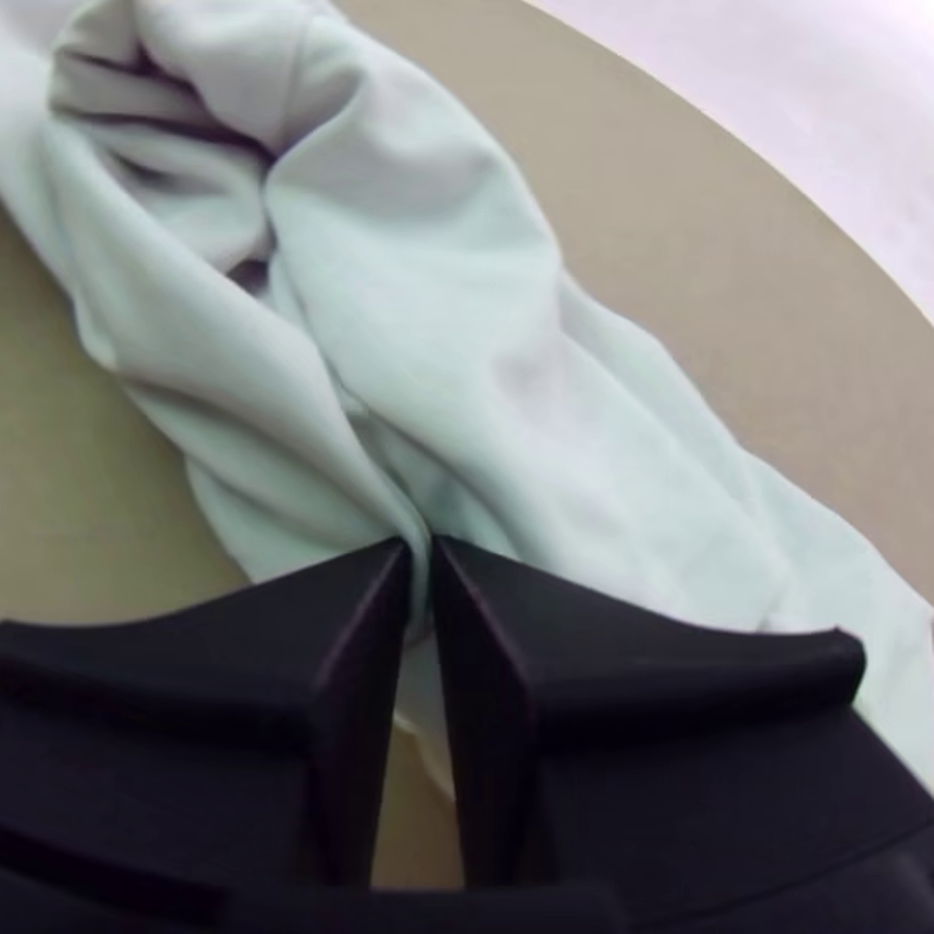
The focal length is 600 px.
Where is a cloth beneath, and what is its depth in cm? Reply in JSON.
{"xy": [277, 211], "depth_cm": 12.7}
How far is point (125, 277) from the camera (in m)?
0.112
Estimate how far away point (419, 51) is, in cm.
29.6
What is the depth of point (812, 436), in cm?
19.8
